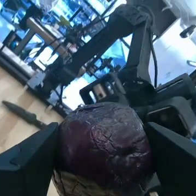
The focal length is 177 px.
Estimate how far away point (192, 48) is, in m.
3.639
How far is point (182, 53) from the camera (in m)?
3.716
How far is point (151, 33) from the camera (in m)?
0.410
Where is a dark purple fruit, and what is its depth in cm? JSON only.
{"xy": [105, 142], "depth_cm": 8.4}
